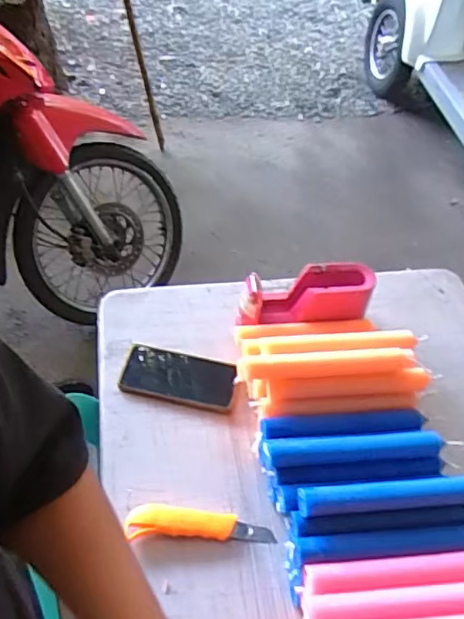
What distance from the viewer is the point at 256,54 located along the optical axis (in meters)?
2.71

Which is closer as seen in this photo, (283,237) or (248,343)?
(248,343)

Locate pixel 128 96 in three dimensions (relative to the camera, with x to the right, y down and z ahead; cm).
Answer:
(-44.3, -89.2, 238.2)

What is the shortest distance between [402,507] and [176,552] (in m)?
0.26

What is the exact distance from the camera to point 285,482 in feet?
2.09

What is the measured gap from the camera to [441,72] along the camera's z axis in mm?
2351

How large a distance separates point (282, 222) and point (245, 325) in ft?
4.28

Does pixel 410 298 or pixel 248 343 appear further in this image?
pixel 410 298

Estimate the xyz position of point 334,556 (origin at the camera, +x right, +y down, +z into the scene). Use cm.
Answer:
(10.5, 25.7, 58.3)

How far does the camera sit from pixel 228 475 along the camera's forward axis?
69.2 cm

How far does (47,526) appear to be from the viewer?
1.143 ft

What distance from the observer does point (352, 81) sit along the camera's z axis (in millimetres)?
2668

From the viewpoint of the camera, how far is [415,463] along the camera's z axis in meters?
0.66

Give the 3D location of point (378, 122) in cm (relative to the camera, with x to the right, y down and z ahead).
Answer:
(61.0, -78.7, 250.0)

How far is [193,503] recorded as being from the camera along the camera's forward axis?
66.4cm

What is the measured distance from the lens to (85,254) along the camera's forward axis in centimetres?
148.4

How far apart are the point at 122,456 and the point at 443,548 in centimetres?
38.1

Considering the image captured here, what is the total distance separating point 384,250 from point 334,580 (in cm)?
160.0

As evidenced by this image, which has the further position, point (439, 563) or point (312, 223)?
point (312, 223)

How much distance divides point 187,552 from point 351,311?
0.39 metres

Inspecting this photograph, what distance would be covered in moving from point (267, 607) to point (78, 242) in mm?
1104

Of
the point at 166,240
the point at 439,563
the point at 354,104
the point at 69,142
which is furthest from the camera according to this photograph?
the point at 354,104

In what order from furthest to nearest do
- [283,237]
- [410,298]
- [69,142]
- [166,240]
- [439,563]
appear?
[283,237] > [166,240] > [69,142] > [410,298] > [439,563]
